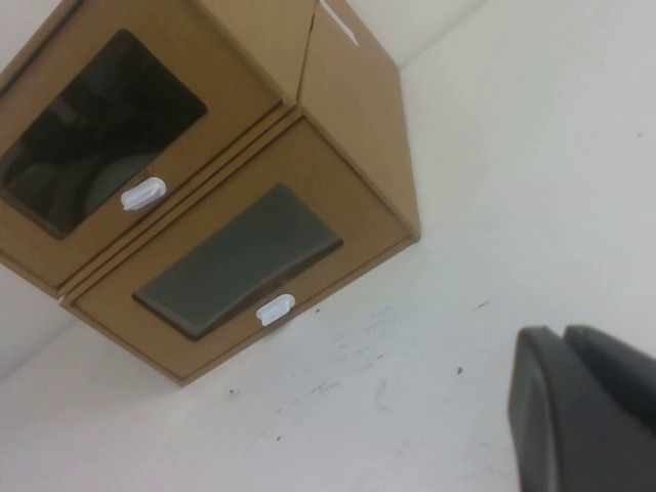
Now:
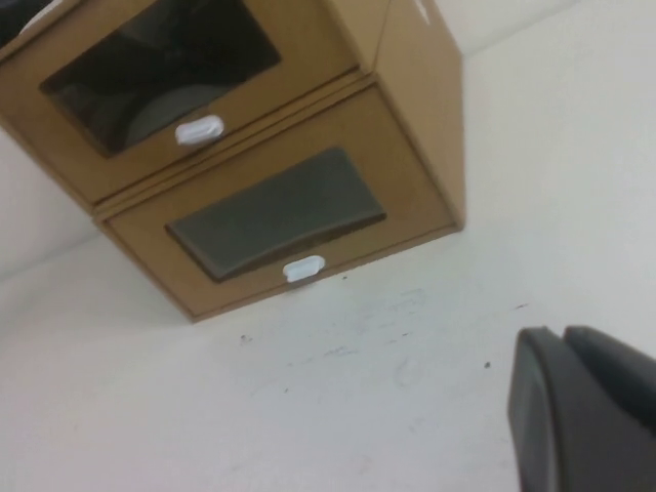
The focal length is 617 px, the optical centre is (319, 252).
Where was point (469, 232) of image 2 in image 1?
[426, 240]
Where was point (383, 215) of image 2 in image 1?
[340, 242]
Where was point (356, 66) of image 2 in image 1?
[279, 102]
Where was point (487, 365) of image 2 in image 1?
[460, 371]
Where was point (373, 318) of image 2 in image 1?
[349, 345]
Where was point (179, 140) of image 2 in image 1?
[126, 208]
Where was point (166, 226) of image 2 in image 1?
[133, 294]
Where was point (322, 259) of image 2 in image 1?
[291, 297]
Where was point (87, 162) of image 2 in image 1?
[42, 247]
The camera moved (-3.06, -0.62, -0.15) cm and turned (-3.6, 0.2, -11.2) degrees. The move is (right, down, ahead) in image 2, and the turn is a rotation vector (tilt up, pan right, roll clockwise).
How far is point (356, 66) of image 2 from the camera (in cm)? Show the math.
Match in image 1: (279, 102)
Lens distortion: small
Corrected for the turn = (279, 102) rotated by (3.6, -0.2, 11.2) degrees = (310, 55)
Parallax in x = 310 - 356 = -46 px
Pixels from centre = 310 - 319 = -9 px
Depth = (focal length * move right - pixels from centre * move ahead) / parallax = (617 * (-3.06) - (-9) * (-0.15)) / (-46) = (-1888.02 - 1.35) / (-46) = -1889.37 / (-46) = 41.1 cm
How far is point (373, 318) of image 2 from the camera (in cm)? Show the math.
Match in image 1: (349, 345)
Lens distortion: small
Corrected for the turn = (349, 345) rotated by (3.6, -0.2, 11.2) degrees = (332, 310)
Parallax in x = 332 - 373 = -41 px
Pixels from centre = 332 - 319 = 13 px
Depth = (focal length * move right - pixels from centre * move ahead) / parallax = (617 * (-3.06) - 13 * (-0.15)) / (-41) = (-1888.02 - (-1.95)) / (-41) = -1886.07 / (-41) = 46.0 cm
